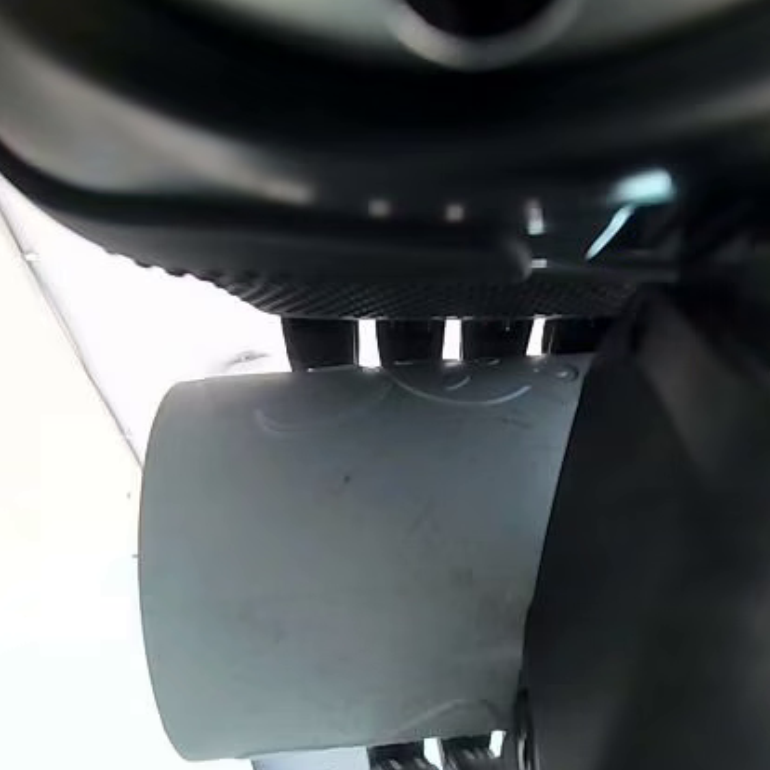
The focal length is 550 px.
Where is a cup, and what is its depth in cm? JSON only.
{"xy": [343, 579], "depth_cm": 7.8}
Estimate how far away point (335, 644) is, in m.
0.080
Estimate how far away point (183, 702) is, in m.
0.084
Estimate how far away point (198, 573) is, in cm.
8.0
